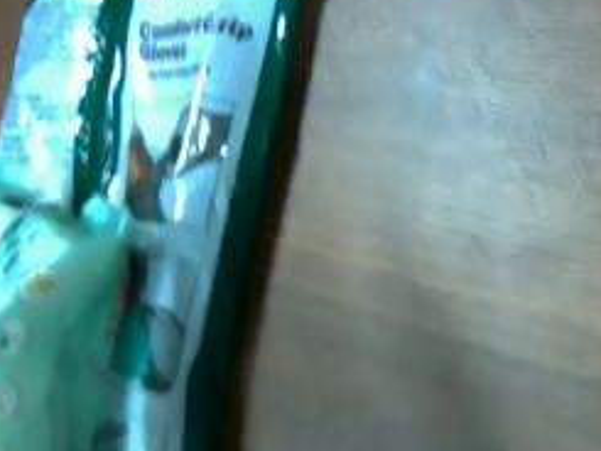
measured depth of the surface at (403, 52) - 22.1 cm.
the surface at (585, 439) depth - 17.4 cm.
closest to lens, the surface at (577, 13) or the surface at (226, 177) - The surface at (577, 13).
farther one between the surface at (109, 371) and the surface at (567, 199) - The surface at (109, 371).
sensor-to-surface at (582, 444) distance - 17.4 cm.
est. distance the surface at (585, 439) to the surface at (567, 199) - 5.7 cm.
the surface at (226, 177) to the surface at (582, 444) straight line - 12.6 cm.
